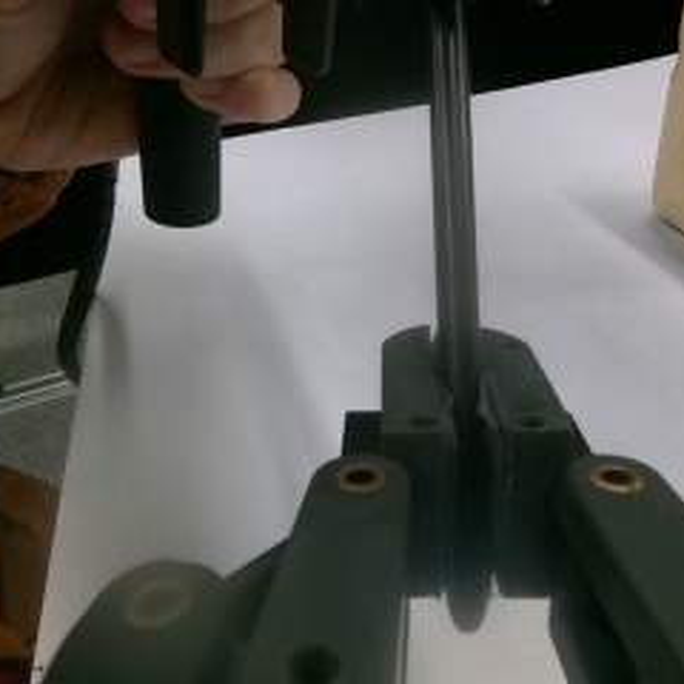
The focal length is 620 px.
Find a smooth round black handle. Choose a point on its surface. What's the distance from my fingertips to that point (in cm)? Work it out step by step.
Where the fingertips would meet: pixel (444, 377), depth ~ 11.2 cm
Smooth round black handle: pixel (180, 126), depth ~ 19.9 cm
Forward = object depth - fingertip depth = 19.9 - 11.2 = 8.7 cm
Right of the fingertips ~ -7.8 cm
Down from the fingertips ~ -7.5 cm
Straight-line distance = sqrt(forward**2 + right**2 + down**2) = sqrt(8.7**2 + (-7.8)**2 + (-7.5)**2) = 13.9 cm
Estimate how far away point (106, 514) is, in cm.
21.5
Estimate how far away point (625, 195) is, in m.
0.360
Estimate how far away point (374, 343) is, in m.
0.274
